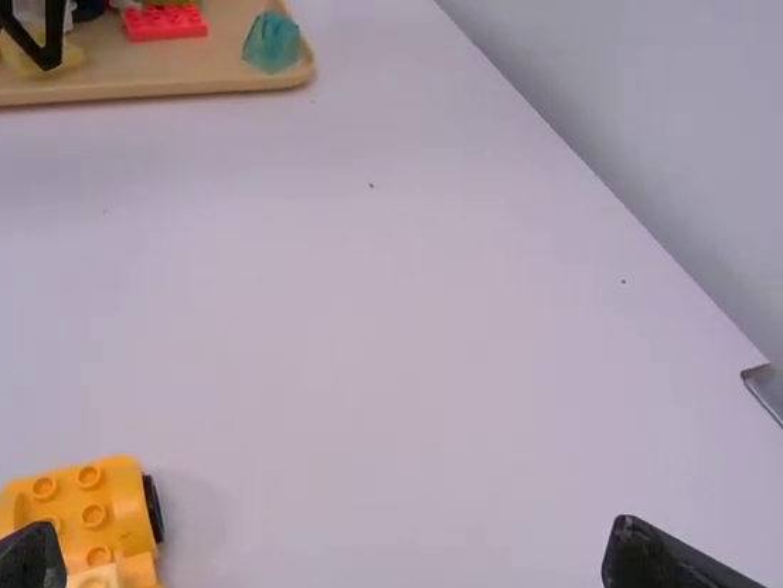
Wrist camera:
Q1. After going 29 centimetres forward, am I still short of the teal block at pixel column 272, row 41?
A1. yep

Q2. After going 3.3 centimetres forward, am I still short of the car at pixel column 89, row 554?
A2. yep

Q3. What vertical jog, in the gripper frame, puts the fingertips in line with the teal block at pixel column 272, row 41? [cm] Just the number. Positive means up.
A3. +9.8

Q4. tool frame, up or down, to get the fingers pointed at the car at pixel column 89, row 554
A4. down

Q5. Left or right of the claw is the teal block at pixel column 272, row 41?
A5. left

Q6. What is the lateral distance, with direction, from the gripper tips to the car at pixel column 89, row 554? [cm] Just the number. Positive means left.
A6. +8.6

